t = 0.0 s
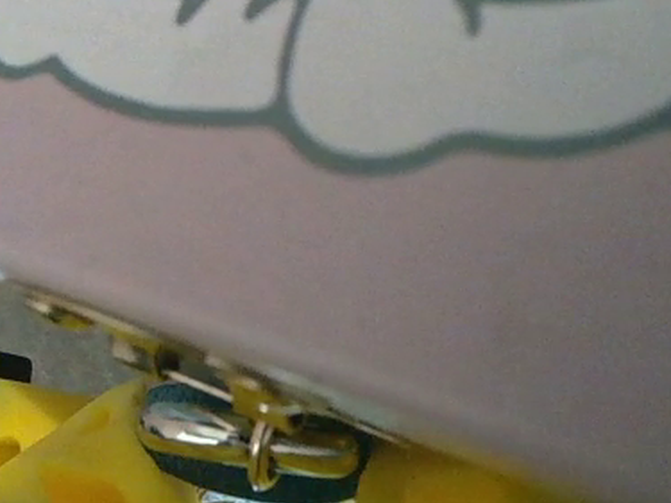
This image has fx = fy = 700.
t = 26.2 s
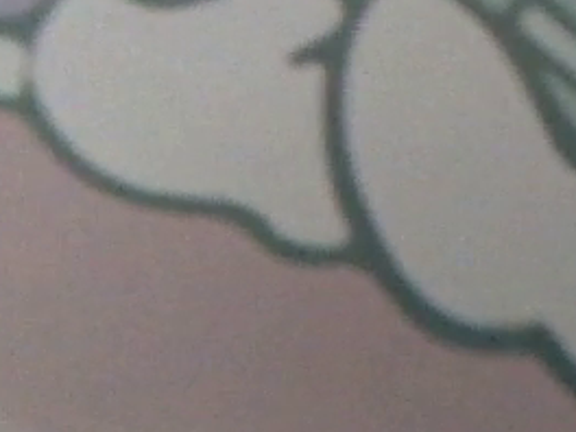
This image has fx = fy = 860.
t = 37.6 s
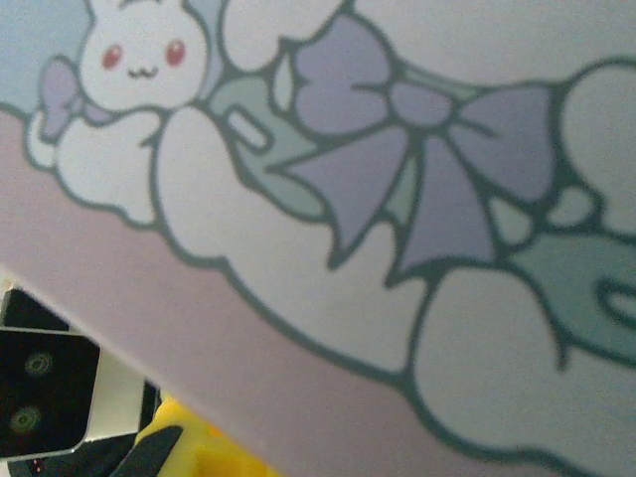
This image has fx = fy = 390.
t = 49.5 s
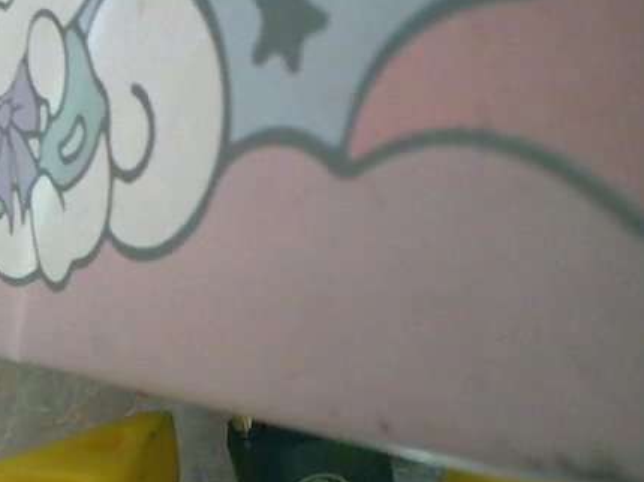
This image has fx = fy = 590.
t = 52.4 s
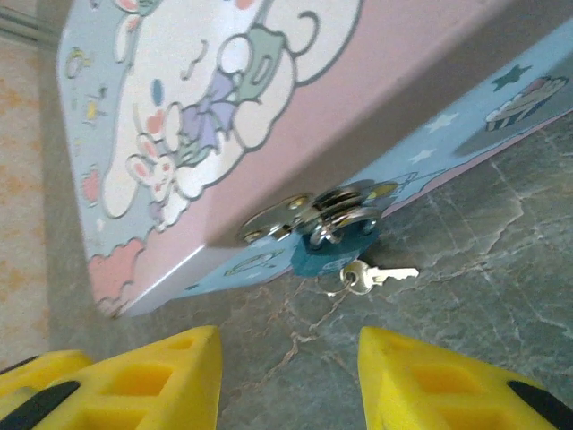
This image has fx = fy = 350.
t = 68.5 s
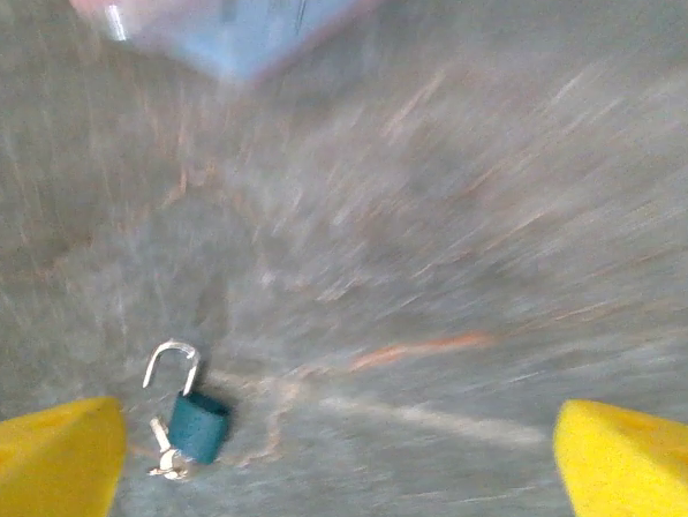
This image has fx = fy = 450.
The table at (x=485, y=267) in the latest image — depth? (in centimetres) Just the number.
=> 16.7
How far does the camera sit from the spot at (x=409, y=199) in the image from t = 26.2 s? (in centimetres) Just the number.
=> 5.5
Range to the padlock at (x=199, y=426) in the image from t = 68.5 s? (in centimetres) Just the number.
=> 19.2
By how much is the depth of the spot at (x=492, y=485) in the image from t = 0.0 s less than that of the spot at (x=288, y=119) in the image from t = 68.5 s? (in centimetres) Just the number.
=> 10.0
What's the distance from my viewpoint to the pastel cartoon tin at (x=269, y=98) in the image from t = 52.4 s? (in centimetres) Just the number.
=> 6.6
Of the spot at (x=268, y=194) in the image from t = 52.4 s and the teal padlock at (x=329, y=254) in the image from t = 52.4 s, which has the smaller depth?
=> spot at (x=268, y=194) in the image from t = 52.4 s
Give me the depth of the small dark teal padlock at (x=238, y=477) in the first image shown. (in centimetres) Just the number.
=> 7.4
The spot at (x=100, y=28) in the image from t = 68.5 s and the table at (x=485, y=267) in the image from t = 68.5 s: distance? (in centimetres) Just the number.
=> 18.4
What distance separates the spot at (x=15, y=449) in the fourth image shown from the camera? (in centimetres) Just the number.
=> 32.3
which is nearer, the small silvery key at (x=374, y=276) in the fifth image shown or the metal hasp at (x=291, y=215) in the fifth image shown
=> metal hasp
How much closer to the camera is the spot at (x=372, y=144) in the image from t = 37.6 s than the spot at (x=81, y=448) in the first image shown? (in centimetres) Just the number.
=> 2.1
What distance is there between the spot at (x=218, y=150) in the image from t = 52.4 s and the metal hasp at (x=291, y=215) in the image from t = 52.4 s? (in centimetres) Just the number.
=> 2.2
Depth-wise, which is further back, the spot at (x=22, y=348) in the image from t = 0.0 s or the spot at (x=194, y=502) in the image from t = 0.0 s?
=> spot at (x=22, y=348) in the image from t = 0.0 s
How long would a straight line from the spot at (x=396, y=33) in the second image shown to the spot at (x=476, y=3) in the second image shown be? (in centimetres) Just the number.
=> 0.6
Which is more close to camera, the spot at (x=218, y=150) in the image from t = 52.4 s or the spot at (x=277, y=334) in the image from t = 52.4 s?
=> spot at (x=218, y=150) in the image from t = 52.4 s
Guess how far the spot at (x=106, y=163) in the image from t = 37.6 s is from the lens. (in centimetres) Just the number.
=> 6.2
